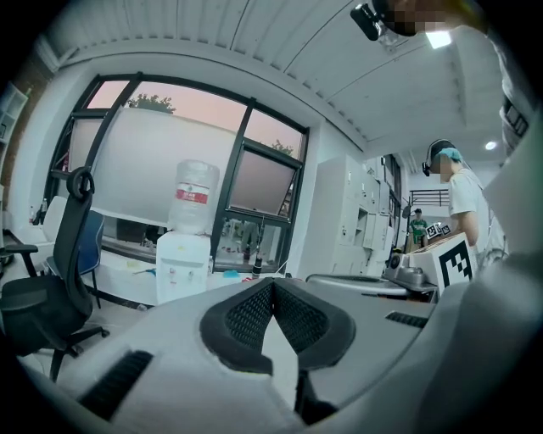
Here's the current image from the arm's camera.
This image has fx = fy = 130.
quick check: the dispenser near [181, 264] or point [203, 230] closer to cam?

The dispenser near [181, 264] is closer to the camera.

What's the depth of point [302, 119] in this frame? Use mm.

Roughly 1662 mm.

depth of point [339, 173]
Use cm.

Around 119.2 cm.

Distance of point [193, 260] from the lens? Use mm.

Its depth is about 641 mm.

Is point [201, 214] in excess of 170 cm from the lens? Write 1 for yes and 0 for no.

0

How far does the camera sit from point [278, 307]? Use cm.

Around 9.1 cm.

